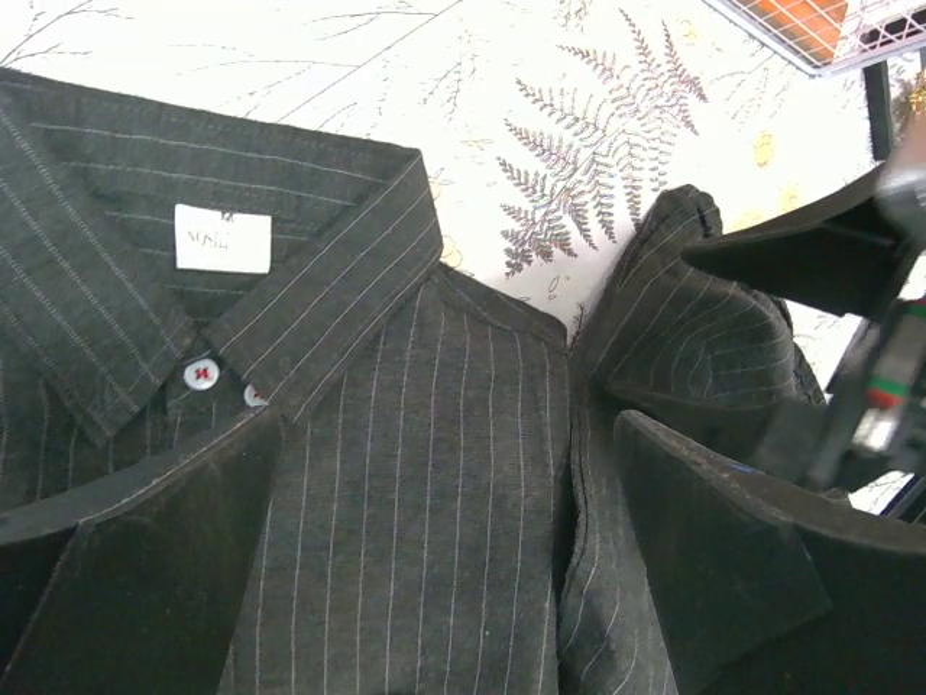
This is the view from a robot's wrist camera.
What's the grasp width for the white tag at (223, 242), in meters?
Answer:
My estimate is 0.022 meters.
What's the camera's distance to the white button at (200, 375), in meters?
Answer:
I'd say 0.200 meters.
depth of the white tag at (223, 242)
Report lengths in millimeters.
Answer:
Estimated at 210 millimeters.
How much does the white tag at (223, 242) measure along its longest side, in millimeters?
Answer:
34 millimeters, roughly.
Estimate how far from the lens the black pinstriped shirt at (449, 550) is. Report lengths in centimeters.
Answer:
Maybe 21.3 centimeters.
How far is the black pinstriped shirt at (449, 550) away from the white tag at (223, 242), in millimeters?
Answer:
It comes to 142 millimeters.
